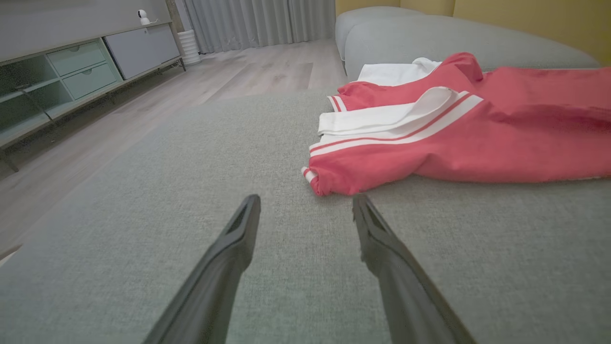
Input: Tell me the distance from the camera to the low cabinet at pixel 72,71. (in millimetres) Roughly is fine.
Output: 1401
Input: Tell me the distance from the camera to the spot at 261,324. (in millimetres) Roughly is fine.
Output: 127
Input: Tell me the distance from the camera to the spot at 285,36. (in millimetres) Roughly is fine.
Output: 3262
Input: Tell me the distance from the camera to the spot at 447,118. (in millimetres) Roughly is fine.
Output: 198
Input: Tell me the distance from the camera to the spot at 520,213. (in millimetres) Roughly is fine.
Output: 148
Input: Tell me the distance from the camera to the spot at 197,131. (in millimetres) Roughly is fine.
Output: 318
Input: Guess how far the spot at 76,131 is from the lens. (in millimetres) Roughly is fine.
Output: 1489
Input: I want to know how far the low cabinet at pixel 72,71 is from the spot at 76,131. (in millimetres) Roughly is fine.
Output: 375
